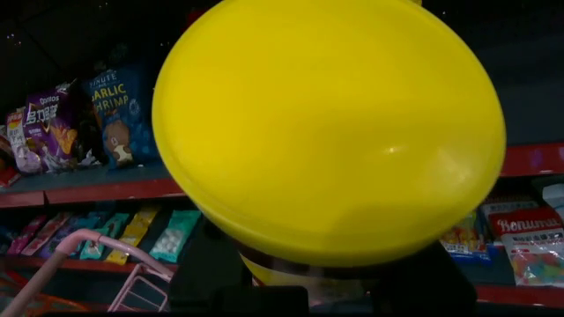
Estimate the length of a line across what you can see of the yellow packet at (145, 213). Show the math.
Physical size: about 9.1 cm
Edges: (139, 224), (152, 204)
Size in pixels = sqrt((152 - 139)^2 + (224 - 204)^2) = 24 px
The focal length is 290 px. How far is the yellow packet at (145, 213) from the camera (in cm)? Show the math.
Distance = focal length * physical size / size in pixels = 290 * 9.1 / 24 = 110.0 cm
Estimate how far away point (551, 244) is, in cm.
60.3
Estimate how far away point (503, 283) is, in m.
0.616
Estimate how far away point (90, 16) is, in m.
0.705
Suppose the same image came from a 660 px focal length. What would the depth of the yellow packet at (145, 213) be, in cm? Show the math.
Distance = focal length * physical size / size in pixels = 660 * 9.1 / 24 = 250.2 cm
